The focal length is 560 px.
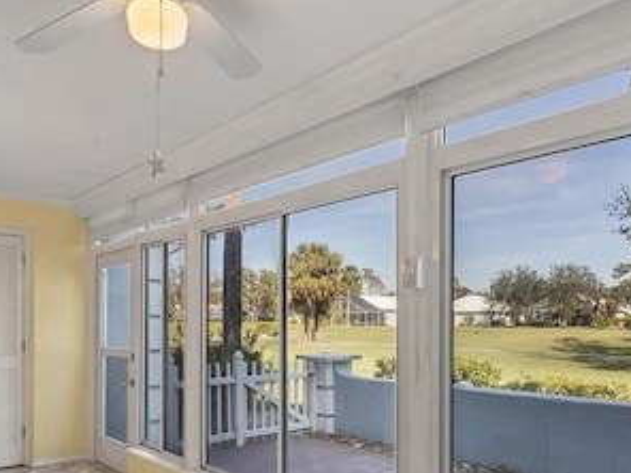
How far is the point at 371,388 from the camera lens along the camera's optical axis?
9.69 feet

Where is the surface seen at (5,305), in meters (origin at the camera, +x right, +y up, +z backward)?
(-2.94, -0.69, -5.35)

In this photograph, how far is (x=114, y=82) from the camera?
3011 millimetres

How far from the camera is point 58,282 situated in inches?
221

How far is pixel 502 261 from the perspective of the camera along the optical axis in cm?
233

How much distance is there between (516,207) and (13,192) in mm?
4763

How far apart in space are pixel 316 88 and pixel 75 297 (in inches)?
155

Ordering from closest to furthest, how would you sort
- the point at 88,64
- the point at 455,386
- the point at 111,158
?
1. the point at 455,386
2. the point at 88,64
3. the point at 111,158

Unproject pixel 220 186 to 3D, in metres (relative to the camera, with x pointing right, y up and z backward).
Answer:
(-0.63, 0.31, -3.86)

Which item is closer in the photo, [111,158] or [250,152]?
[250,152]

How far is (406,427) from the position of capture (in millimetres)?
2424

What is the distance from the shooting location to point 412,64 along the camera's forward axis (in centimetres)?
250

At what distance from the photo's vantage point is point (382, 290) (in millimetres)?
2795

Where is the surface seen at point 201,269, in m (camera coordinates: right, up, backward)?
(-0.81, -0.26, -4.02)

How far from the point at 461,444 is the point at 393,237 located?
103 cm

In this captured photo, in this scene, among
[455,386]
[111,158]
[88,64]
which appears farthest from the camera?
[111,158]

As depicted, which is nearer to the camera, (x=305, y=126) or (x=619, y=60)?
(x=619, y=60)

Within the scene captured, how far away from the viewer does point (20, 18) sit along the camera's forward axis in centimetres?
241

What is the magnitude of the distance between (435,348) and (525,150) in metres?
0.89

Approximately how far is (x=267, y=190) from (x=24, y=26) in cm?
150

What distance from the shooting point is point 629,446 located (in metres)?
1.89

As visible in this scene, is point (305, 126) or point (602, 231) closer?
point (602, 231)

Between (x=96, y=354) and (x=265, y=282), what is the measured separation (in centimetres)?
282
